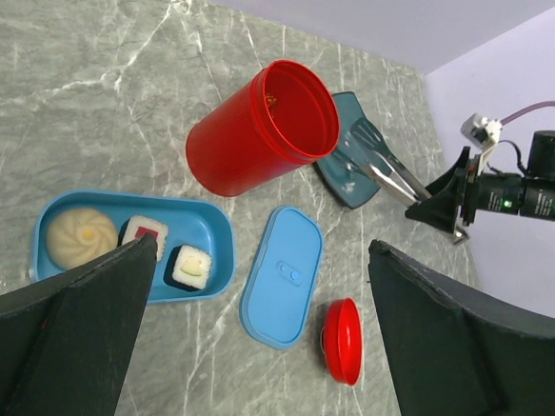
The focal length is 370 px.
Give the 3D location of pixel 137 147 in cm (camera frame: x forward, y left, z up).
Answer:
(41.2, 15.6, 6.8)

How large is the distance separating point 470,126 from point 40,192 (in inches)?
20.80

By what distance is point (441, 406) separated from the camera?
0.085m

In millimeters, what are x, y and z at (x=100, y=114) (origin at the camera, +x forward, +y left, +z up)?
(393, 189, 100)

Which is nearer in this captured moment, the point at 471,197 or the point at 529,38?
the point at 471,197

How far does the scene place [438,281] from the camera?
0.100m

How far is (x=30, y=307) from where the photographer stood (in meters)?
0.079

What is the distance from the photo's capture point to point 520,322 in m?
0.071

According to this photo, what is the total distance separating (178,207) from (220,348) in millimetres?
166

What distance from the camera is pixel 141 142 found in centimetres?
41.6

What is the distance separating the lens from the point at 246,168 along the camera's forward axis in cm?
39.8

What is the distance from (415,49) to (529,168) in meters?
0.455

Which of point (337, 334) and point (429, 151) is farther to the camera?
point (429, 151)

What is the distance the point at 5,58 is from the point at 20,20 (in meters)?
0.048

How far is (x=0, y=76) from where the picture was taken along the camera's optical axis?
0.340m

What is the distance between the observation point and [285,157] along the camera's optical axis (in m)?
0.363

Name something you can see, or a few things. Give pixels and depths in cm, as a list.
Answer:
- beige ball (82, 238): 31.8 cm

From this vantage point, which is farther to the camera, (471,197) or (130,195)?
(471,197)
